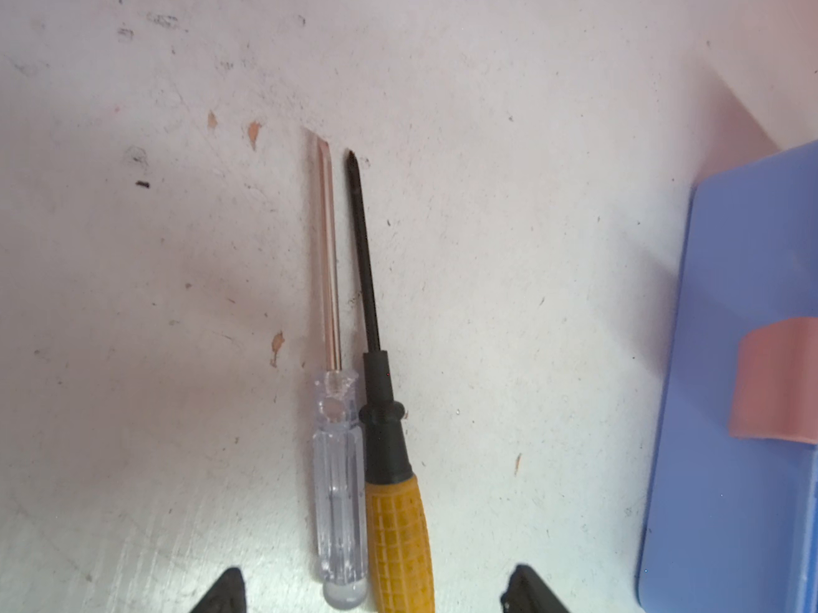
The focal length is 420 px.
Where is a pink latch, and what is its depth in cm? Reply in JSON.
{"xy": [778, 387], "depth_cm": 17.5}
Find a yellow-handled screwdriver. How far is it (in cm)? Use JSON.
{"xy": [399, 559], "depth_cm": 14.0}
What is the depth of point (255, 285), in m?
0.134
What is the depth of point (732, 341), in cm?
22.0
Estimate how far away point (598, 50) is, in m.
0.213
